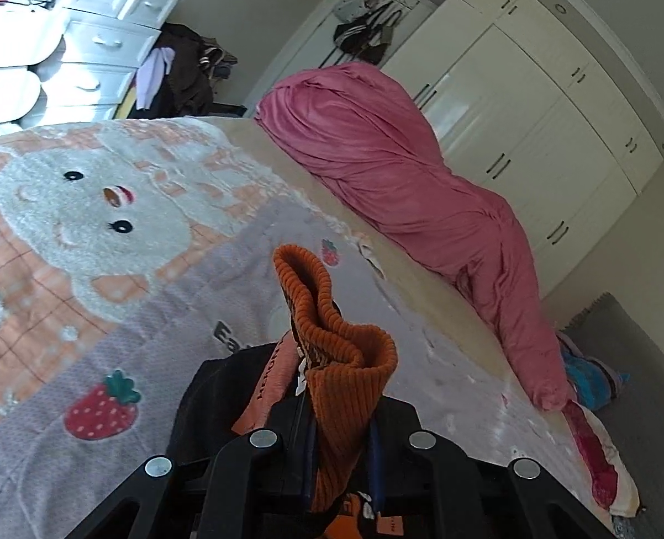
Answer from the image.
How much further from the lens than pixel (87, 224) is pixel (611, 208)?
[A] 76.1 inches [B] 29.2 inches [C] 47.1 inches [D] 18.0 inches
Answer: A
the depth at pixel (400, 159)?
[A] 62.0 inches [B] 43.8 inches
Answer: B
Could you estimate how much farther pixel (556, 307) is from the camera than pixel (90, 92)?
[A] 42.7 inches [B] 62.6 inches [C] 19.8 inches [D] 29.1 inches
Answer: B
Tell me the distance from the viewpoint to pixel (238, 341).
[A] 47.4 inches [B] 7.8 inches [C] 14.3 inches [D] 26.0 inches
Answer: C
